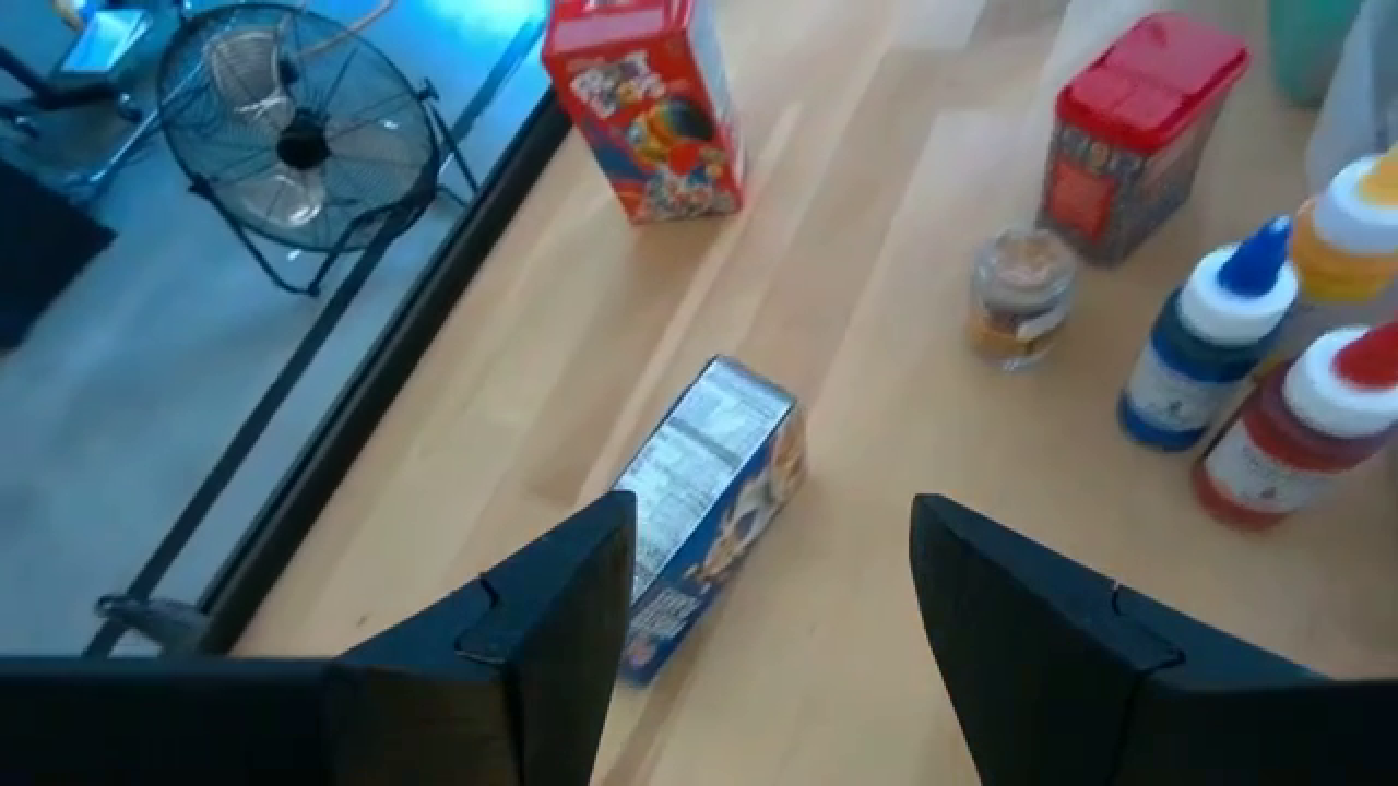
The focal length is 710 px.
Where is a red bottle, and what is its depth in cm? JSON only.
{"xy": [1318, 415], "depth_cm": 20.2}
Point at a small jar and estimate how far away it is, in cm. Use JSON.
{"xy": [1027, 263], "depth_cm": 28.4}
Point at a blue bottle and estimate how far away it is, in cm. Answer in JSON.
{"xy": [1215, 330], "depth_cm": 22.1}
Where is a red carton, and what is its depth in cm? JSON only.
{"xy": [1143, 101], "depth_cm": 27.3}
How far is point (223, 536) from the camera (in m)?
1.508
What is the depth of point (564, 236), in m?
0.444
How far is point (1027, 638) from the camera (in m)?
0.073
